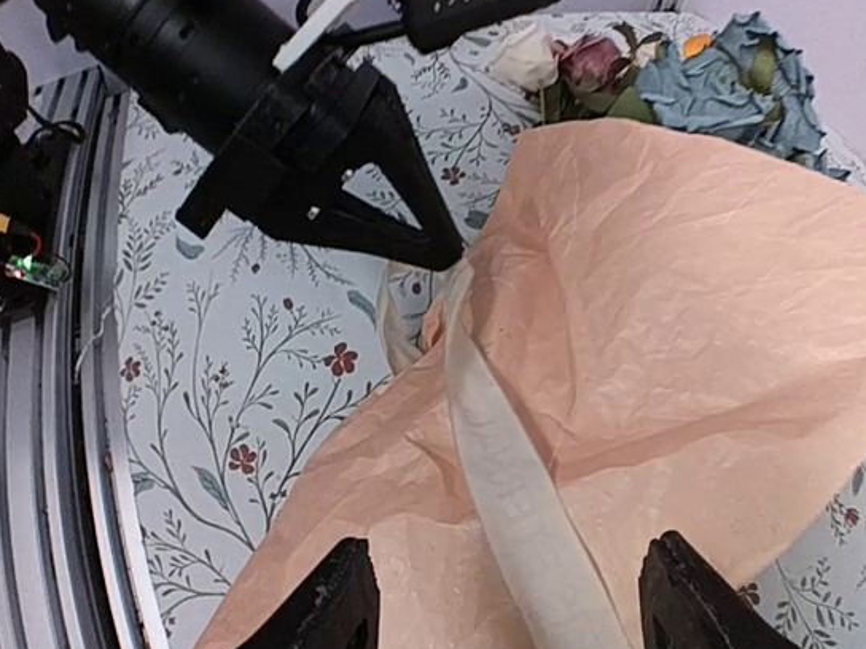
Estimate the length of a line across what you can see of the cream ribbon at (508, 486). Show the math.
Real size ≈ 2.3 cm
Edge pixels: (473, 501), (547, 470)
Size in pixels = √((547 - 473)² + (501 - 470)²) = 80 px
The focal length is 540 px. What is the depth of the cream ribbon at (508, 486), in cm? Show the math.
Distance from the camera = focal length × real size / size in pixels = 540 × 2.3 / 80 = 15.5 cm
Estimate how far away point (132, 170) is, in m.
0.35
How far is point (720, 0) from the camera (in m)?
0.62
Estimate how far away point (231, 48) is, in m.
0.15
